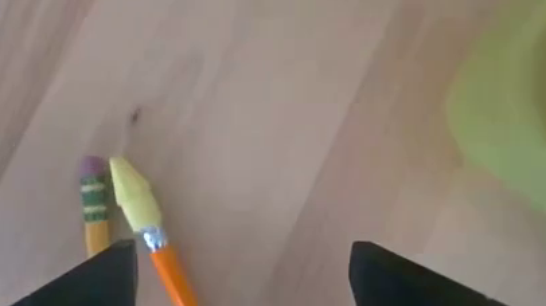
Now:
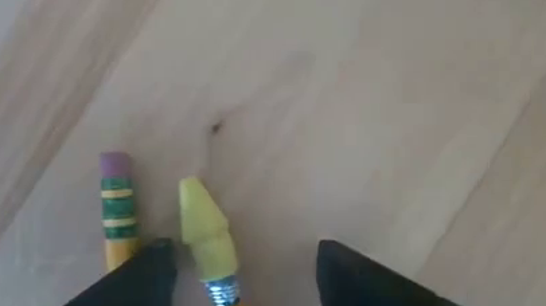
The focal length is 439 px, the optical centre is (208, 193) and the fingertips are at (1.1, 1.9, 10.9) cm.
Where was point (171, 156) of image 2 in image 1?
[104, 141]
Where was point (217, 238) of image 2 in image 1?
[140, 196]
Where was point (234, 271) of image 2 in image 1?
[158, 221]
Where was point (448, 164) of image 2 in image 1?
[307, 137]
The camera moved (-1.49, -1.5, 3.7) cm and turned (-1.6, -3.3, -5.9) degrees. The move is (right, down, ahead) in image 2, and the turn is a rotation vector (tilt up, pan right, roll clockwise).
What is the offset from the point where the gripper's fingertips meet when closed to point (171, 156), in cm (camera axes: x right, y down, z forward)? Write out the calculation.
Match in image 1: (104, 141)
Lens distortion: small
Without the rotation = (104, 141) rotated by (1.6, 3.3, 5.9) degrees = (136, 120)
Shift in y = 120 − 156 = -36 px
Pixels from centre = 120 − 193 = -73 px
Depth = (focal length × move down − pixels from centre × move ahead) / shift = (439 × (-1.5) − (-73) × 3.7) / (-36) = (-658.5 − (-270.1)) / (-36) = -388.4 / (-36) = 10.8 cm
Right of the camera = (x − centre x) × depth / focal length = (171 − 208) × 10.8 / 439 = -0.9 cm
Down from the camera = (y − centre y) × depth / focal length = (156 − 193) × 10.8 / 439 = -0.9 cm
From the fingertips = (right, down, depth) − fingertips = (-0.9, -0.9, 10.8) − (1.1, 1.9, 10.9) = (-2.0, -2.8, -0.1) cm
Between the fingers? no
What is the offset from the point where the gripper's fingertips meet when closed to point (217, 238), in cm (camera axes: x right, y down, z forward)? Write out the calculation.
Match in image 1: (140, 196)
Lens distortion: small
Without the rotation = (140, 196) rotated by (1.6, 3.3, 5.9) degrees = (166, 178)
Shift in y = 178 − 238 = -60 px
Pixels from centre = 178 − 193 = -15 px
Depth = (focal length × move down − pixels from centre × move ahead) / shift = (439 × (-1.5) − (-15) × 3.7) / (-60) = (-658.5 − (-55.5)) / (-60) = -603 / (-60) = 10.1 cm
Right of the camera = (x − centre x) × depth / focal length = (217 − 208) × 10.1 / 439 = 0.2 cm
Down from the camera = (y − centre y) × depth / focal length = (238 − 193) × 10.1 / 439 = 1.0 cm
From the fingertips = (right, down, depth) − fingertips = (0.2, 1.0, 10.1) − (1.1, 1.9, 10.9) = (-0.9, -0.9, -0.8) cm
Between the fingers? maybe
